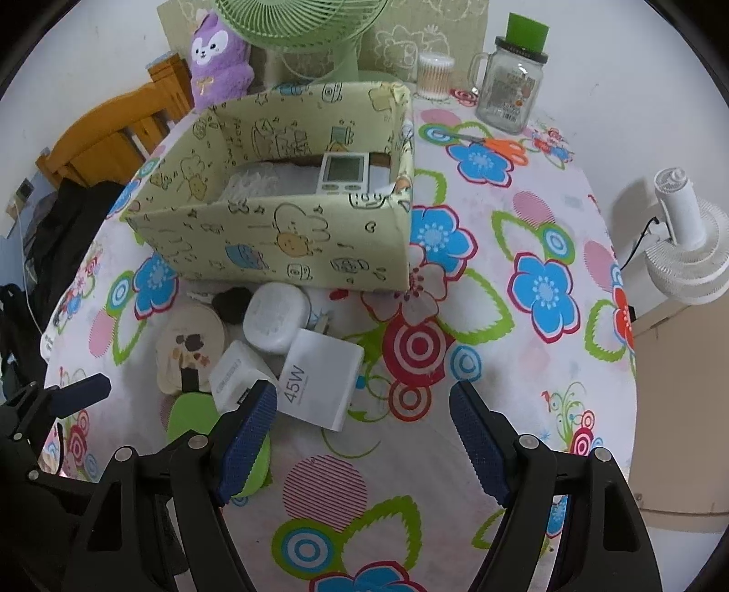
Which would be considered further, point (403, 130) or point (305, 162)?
point (305, 162)

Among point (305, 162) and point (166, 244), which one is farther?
point (305, 162)

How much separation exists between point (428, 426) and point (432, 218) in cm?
17.3

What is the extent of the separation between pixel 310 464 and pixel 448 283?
0.549 ft

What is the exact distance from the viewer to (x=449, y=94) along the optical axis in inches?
13.52

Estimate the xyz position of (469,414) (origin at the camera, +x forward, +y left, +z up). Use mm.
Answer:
(92, -39, -37)

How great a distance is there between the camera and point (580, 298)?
202mm

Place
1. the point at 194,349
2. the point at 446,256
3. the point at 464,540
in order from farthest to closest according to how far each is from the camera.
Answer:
the point at 446,256 → the point at 194,349 → the point at 464,540

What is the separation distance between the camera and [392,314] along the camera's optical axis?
0.206 meters

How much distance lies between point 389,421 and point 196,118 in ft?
1.911

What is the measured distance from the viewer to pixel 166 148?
0.332m

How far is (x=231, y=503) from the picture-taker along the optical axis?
0.155 m

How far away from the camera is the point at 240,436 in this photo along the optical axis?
0.076 meters

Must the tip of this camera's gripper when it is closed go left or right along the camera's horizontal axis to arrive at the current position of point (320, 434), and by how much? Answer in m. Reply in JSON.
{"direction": "left", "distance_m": 0.029}

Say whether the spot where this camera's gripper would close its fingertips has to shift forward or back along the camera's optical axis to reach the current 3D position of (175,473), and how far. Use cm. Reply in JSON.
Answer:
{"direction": "back", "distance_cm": 7.5}

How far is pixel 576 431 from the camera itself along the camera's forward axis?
161 mm

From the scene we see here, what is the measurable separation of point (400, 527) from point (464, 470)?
0.059m

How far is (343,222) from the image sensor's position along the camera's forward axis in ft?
0.434

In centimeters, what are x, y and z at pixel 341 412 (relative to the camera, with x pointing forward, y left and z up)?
(15.9, 1.3, -5.9)

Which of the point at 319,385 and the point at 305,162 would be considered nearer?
the point at 319,385

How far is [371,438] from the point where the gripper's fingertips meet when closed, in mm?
65

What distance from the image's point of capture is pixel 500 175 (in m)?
0.260

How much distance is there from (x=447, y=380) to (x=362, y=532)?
124 mm

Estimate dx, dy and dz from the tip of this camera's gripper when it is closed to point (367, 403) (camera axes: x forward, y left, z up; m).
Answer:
(0.053, -0.002, -0.025)

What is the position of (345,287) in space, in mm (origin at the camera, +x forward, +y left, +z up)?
(202, 12, 18)

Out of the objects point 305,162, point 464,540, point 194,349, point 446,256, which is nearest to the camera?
point 464,540

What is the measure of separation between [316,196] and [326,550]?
0.729 feet
